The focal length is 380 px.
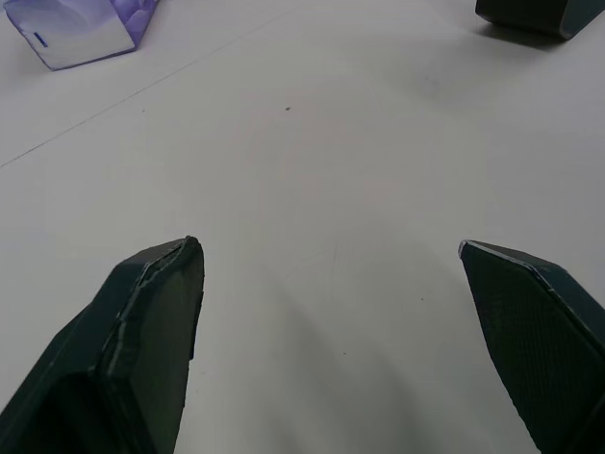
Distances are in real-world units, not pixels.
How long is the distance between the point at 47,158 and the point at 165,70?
0.12 m

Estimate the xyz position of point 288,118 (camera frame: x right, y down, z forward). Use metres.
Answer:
(-0.009, -0.068, 0.237)

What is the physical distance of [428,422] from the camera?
11.1 cm

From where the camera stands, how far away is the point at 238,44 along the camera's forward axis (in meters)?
0.32

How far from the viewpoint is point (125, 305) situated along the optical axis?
0.06 meters

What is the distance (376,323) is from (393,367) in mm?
18

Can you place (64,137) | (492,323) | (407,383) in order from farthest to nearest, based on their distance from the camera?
(64,137), (407,383), (492,323)

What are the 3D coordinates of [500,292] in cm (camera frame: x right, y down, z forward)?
(4.3, 1.4, 8.2)

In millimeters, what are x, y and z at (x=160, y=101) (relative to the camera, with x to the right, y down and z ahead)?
(-110, -97, 290)

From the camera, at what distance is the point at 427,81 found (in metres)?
0.23

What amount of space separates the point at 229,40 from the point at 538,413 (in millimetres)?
345

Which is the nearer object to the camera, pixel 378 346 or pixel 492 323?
pixel 492 323

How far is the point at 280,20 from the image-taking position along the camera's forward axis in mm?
334

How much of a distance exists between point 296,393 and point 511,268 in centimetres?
8.5

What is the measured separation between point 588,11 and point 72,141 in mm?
350

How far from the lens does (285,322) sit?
0.15m

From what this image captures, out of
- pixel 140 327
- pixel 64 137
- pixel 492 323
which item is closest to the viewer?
pixel 140 327

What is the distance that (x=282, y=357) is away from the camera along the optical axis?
140mm

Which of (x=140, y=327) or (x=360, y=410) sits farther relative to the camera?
(x=360, y=410)

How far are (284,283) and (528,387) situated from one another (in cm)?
10.3

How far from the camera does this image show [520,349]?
0.246 ft

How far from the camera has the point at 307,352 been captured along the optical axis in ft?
0.46
